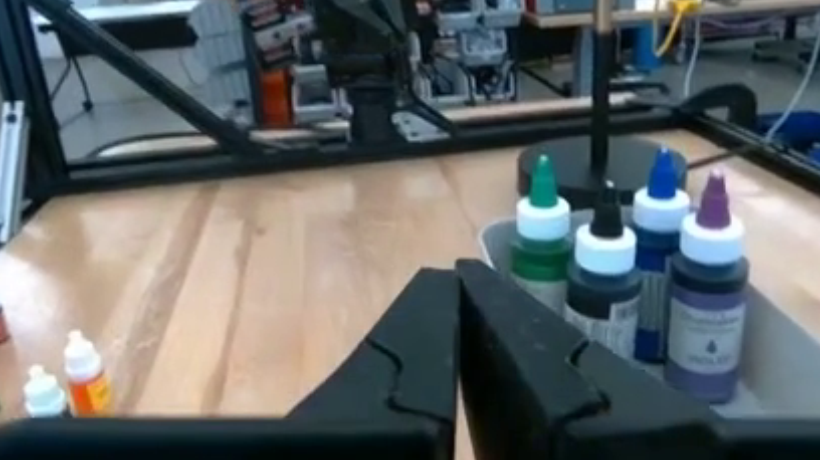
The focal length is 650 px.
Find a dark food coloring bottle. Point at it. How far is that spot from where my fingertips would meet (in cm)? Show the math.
Where the fingertips would meet: pixel (454, 282), depth ≈ 10.9 cm
Dark food coloring bottle: pixel (603, 280), depth ≈ 30.7 cm
Ahead = object depth − fingertip depth = 30.7 − 10.9 = 19.8 cm
Right of the fingertips ≈ 9.0 cm
Down from the fingertips ≈ 3.3 cm
Distance = √(ahead² + right² + down²) = √(19.8² + 9.0² + 3.3²) = 22.0 cm
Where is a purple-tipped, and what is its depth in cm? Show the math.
Location: (716, 207)
Edge pixels: (713, 171), (713, 227)
Size in pixels = 227 − 171 = 56 px
Physical size ≈ 2.6 cm
Depth = focal length × physical size ÷ size in pixels = 650 × 2.6 ÷ 56 = 30.2 cm
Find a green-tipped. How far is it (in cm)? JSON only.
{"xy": [541, 197], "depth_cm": 33.6}
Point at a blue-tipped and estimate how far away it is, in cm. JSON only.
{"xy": [662, 181], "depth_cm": 33.4}
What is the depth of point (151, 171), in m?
0.71
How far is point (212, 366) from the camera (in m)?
0.40
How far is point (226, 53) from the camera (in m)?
2.64
